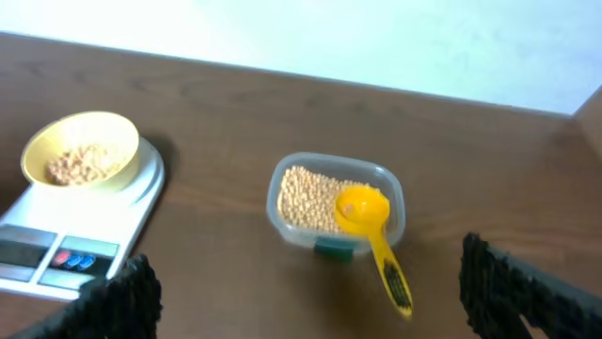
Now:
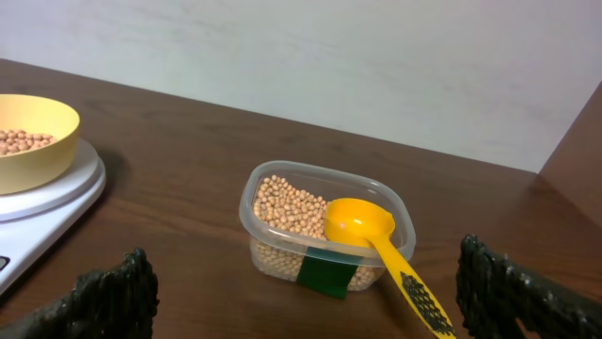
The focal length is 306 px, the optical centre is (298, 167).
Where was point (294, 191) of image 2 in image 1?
[311, 176]
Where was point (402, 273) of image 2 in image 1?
[385, 259]
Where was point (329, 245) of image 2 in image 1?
[333, 235]
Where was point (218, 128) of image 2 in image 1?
[247, 97]
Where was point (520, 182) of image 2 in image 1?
[546, 129]
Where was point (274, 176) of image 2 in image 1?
[294, 166]
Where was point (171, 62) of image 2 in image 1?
[197, 30]
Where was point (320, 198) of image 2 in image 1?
[333, 179]
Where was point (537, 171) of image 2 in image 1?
[571, 113]
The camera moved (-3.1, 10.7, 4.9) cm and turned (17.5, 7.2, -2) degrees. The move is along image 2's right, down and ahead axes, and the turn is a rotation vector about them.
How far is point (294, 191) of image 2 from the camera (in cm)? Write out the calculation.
Same point in image 1: (311, 176)
Lens distortion: small
Without the rotation = (311, 176) rotated by (-17.5, -7.2, 2) degrees = (270, 274)
Shift in y = 274 − 191 = 83 px
Pixels from centre = 274 − 167 = 107 px
Depth = (focal length × move down − pixels from centre × move ahead) ÷ shift = (306 × 10.7 − 107 × 4.9) ÷ 83 = (3274.2 − 524.3) ÷ 83 = 2749.9 ÷ 83 = 33.1 cm
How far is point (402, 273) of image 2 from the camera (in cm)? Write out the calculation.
Same point in image 1: (385, 259)
Lens distortion: small
Without the rotation = (385, 259) rotated by (-17.5, -7.2, 2) degrees = (349, 373)
Shift in y = 373 − 273 = 100 px
Pixels from centre = 373 − 167 = 206 px
Depth = (focal length × move down − pixels from centre × move ahead) ÷ shift = (306 × 10.7 − 206 × 4.9) ÷ 100 = (3274.2 − 1009.4) ÷ 100 = 2264.8 ÷ 100 = 22.6 cm
